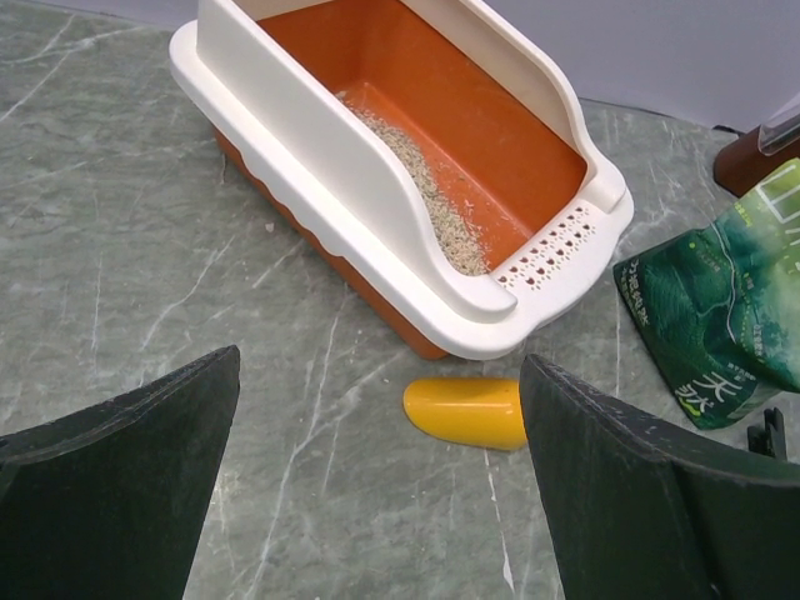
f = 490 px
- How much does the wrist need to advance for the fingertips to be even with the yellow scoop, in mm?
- Roughly 107 millimetres.
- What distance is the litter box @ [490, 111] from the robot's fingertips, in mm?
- Roughly 442 millimetres.
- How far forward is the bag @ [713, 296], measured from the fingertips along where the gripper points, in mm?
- Roughly 215 millimetres.
